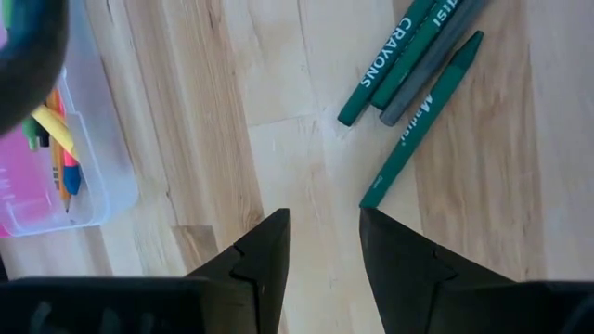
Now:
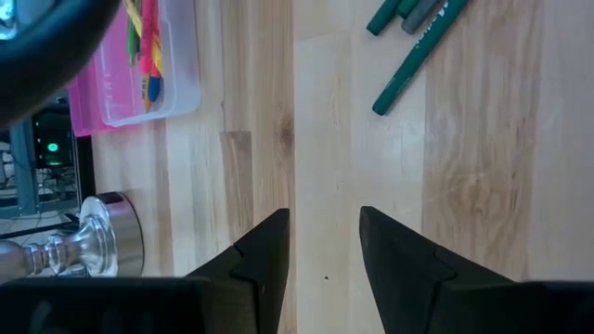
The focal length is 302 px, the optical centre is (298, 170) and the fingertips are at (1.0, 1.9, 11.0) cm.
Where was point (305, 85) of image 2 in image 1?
[271, 176]
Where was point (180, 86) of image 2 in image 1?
[109, 179]
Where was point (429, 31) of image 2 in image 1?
[414, 126]
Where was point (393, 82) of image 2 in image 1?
[381, 181]
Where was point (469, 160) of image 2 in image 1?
[476, 255]
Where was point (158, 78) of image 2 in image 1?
[75, 166]
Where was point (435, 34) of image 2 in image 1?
[421, 130]
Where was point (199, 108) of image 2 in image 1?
[138, 199]
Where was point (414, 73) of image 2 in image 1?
[401, 169]
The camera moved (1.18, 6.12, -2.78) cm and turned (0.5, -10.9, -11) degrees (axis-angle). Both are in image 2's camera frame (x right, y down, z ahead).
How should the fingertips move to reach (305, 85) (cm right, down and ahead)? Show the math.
In image 1: (271, 176)
Lens distortion: small
Corrected for the turn = (271, 176) rotated by (-0.5, 10.9, 11) degrees = (327, 179)
Disparity in y = 179 − 85 = 94 px
Pixels from centre = 179 − 170 = 9 px
Depth = (focal length × move down − pixels from centre × move ahead) / disparity = (302 × 6.12 − 9 × (-2.78)) / 94 = (1848.24 − (-25.02)) / 94 = 1873.26 / 94 = 19.9 cm
Right of the camera = (x − centre x) × depth / focal length = (305 − 298) × 19.9 / 302 = 0.5 cm
Down from the camera = (y − centre y) × depth / focal length = (85 − 170) × 19.9 / 302 = -5.6 cm
Offset = (right, down, depth) − fingertips = (0.5, -5.6, 19.9) − (1.0, 1.9, 11.0) = (-0.5, -7.5, 8.9) cm
Is that point where the fingertips would close? no
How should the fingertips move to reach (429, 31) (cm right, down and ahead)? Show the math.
In image 1: (414, 126)
Lens distortion: small
Corrected for the turn = (414, 126) rotated by (-0.5, 10.9, 11) degrees = (493, 155)
Disparity in y = 155 − 31 = 124 px
Pixels from centre = 155 − 170 = -15 px
Depth = (focal length × move down − pixels from centre × move ahead) / disparity = (302 × 6.12 − (-15) × (-2.78)) / 124 = (1848.24 − 41.7) / 124 = 1806.54 / 124 = 14.6 cm
Right of the camera = (x − centre x) × depth / focal length = (429 − 298) × 14.6 / 302 = 6.3 cm
Down from the camera = (y − centre y) × depth / focal length = (31 − 170) × 14.6 / 302 = -6.7 cm
Offset = (right, down, depth) − fingertips = (6.3, -6.7, 14.6) − (1.0, 1.9, 11.0) = (5.3, -8.6, 3.6) cm
Is that point where the fingertips would close? no
